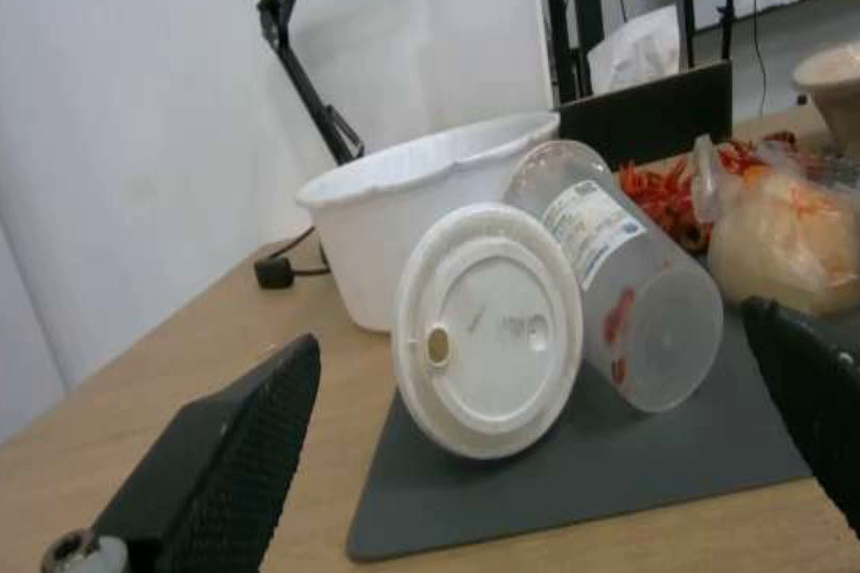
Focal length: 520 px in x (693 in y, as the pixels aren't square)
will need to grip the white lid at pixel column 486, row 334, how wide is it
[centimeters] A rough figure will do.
9 centimeters
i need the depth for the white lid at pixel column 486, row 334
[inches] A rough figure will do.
9 inches
